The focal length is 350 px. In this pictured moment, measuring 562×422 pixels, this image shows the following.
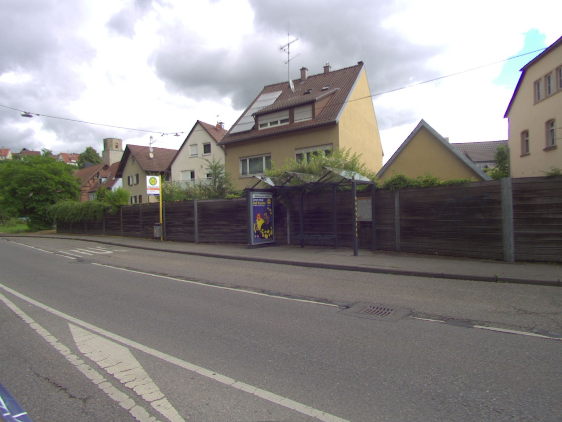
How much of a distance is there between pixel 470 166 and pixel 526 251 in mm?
10912

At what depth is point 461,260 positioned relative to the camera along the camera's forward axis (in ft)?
31.2

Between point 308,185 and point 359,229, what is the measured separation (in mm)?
2461

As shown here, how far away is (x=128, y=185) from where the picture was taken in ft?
146

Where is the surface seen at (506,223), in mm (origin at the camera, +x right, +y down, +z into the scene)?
(5645, 303, 8992)

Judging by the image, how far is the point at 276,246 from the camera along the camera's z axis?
48.5ft

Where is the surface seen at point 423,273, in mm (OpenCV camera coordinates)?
(3236, 1381, 8120)

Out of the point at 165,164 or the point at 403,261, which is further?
the point at 165,164

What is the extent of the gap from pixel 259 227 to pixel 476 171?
39.6 ft

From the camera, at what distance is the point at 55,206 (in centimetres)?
3441

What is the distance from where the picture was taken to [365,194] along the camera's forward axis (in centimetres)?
1233

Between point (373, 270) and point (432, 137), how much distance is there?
13.1 metres

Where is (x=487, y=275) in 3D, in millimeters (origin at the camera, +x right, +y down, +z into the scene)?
(4306, 1313, 7485)

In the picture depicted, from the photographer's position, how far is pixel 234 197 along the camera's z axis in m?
15.7

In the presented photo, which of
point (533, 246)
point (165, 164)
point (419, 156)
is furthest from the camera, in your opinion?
point (165, 164)

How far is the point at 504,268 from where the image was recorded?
26.9 feet

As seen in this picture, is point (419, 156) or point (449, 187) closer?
point (449, 187)

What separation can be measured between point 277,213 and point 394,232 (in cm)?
509

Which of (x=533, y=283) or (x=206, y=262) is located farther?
(x=206, y=262)

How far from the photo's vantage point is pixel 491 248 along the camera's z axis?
9278 millimetres

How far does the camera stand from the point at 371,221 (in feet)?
39.8

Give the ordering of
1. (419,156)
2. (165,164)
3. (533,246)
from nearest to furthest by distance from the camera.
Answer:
(533,246)
(419,156)
(165,164)

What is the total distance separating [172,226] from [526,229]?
48.9ft
